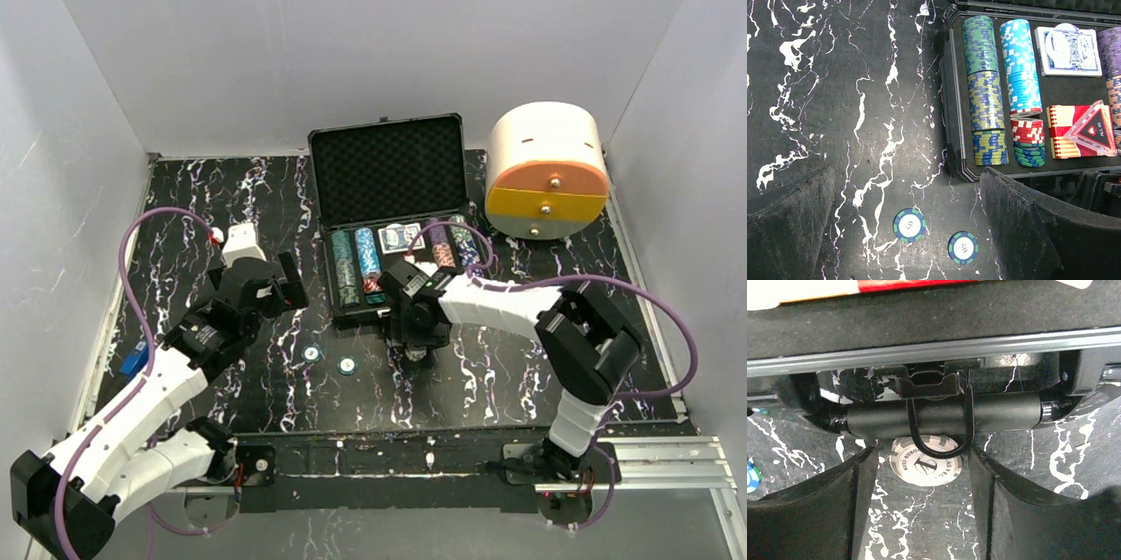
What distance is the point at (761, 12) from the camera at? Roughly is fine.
0.29 m.

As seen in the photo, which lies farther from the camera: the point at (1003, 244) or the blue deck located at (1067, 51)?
The blue deck located at (1067, 51).

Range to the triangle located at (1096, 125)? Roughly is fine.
0.33 m.

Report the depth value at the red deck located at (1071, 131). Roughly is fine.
0.32 m.

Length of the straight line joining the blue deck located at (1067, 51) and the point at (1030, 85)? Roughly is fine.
0.09 m.

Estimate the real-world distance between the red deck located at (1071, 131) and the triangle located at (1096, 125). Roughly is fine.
0.03 m.

